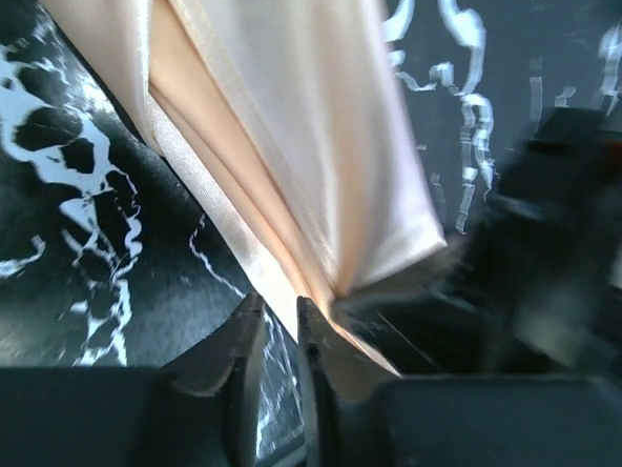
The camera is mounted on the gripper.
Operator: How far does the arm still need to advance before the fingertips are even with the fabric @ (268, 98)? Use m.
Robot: 0.046 metres
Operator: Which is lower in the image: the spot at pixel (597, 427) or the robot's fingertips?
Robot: the spot at pixel (597, 427)
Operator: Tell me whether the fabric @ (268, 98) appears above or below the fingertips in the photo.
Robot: above
